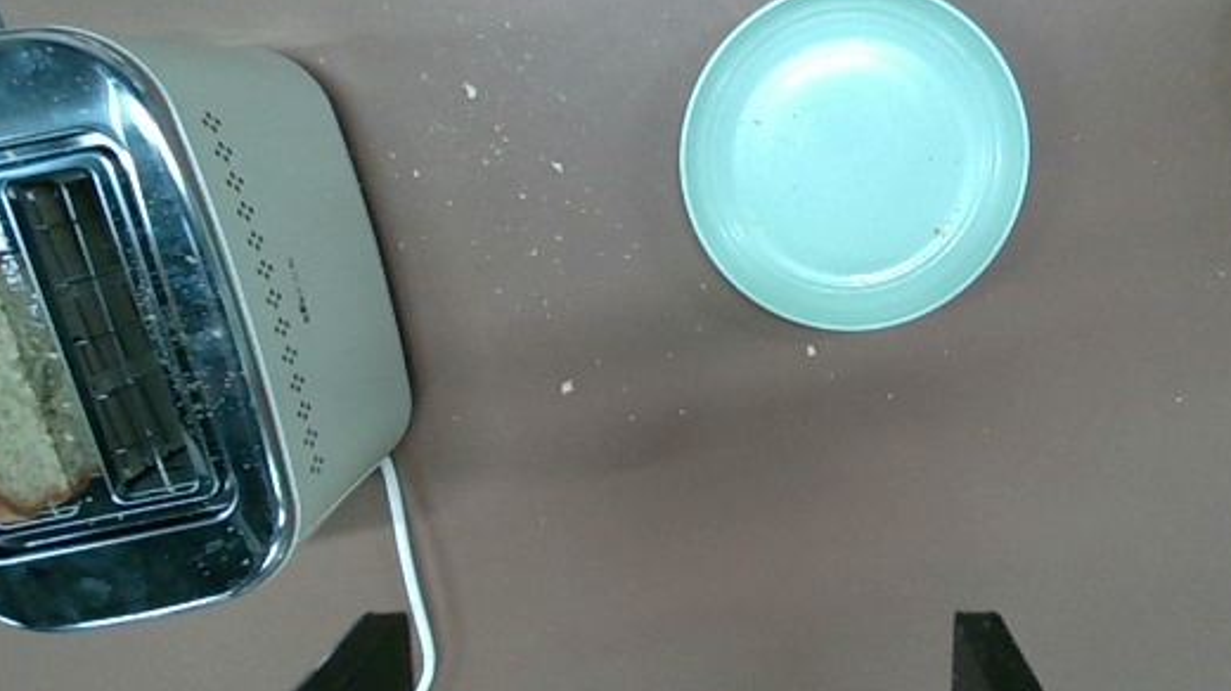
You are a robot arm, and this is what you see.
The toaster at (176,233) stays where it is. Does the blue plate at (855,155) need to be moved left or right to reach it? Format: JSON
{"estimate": "left"}
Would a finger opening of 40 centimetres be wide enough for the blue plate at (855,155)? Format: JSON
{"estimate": true}
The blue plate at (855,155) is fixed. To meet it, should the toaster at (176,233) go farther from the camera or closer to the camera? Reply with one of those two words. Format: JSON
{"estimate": "farther"}
